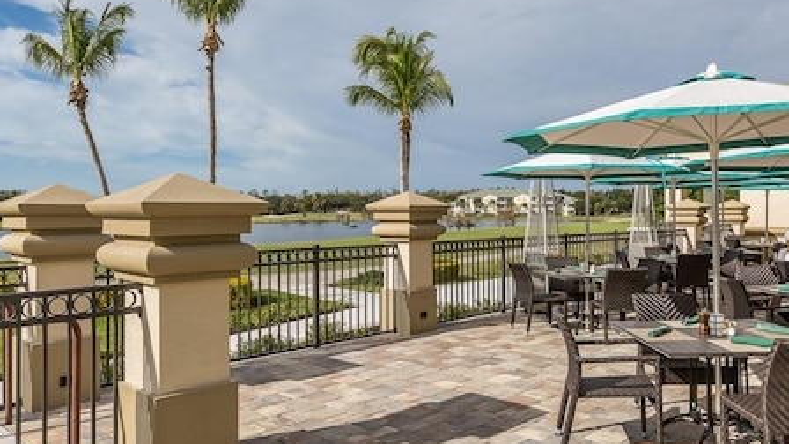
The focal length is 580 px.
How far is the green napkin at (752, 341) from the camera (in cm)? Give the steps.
Opposite edges: (731, 337), (774, 343)
Physical size ~ 30.6 cm
Size in the image = sqrt((774 - 731)**2 + (343 - 337)**2) = 43 px
Distance = focal length * physical size / size in the image = 580 * 30.6 / 43 = 412.7 cm
